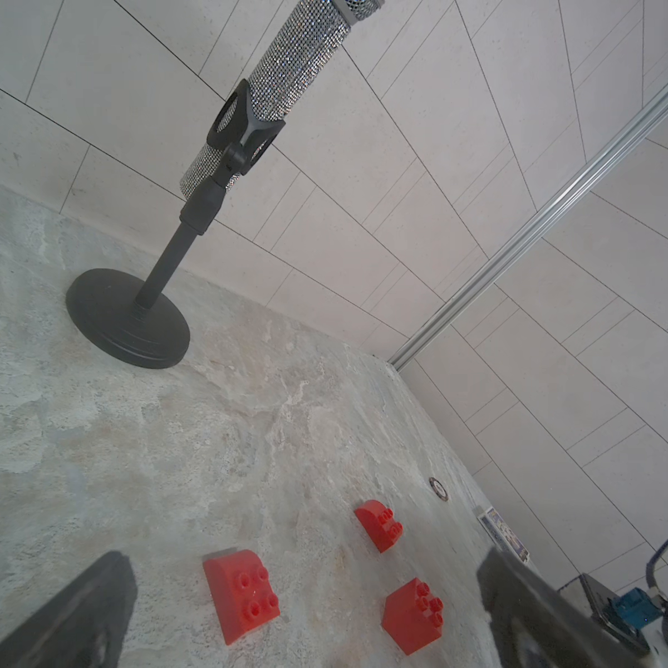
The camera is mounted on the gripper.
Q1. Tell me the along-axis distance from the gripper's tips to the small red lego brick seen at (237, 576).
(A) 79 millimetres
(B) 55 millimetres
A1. A

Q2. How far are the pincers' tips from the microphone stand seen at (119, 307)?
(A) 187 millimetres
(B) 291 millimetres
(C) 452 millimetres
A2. B

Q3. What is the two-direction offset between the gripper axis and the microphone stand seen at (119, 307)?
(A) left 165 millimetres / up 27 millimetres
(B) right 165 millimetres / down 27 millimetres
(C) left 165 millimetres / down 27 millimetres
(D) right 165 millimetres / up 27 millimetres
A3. C

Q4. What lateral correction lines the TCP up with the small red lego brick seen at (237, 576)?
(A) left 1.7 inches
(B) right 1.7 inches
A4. A

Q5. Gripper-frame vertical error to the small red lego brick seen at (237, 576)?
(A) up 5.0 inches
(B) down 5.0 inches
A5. B

